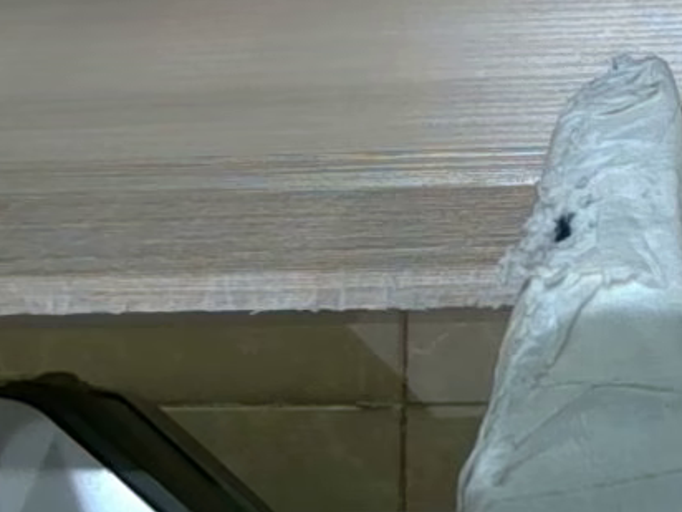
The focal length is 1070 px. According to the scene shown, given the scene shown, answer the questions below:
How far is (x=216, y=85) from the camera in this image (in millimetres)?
352

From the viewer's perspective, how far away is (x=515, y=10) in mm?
327

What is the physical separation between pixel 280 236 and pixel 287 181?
0.74 inches

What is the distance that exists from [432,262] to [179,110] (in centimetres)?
10.4

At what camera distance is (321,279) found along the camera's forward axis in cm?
30.9

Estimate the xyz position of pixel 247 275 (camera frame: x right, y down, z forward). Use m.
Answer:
(-0.025, 0.005, 0.317)

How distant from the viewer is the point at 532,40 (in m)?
0.325

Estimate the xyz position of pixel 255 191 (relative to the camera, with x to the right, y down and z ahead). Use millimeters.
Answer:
(-23, -19, 324)

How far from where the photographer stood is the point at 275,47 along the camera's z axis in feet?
1.139

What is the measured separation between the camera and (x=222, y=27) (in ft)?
1.157

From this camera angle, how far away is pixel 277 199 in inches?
12.54

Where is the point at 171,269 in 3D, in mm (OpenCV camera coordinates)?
(-46, 3, 325)

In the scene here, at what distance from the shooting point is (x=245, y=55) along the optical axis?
0.350 m

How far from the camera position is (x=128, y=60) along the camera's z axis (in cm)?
36.0
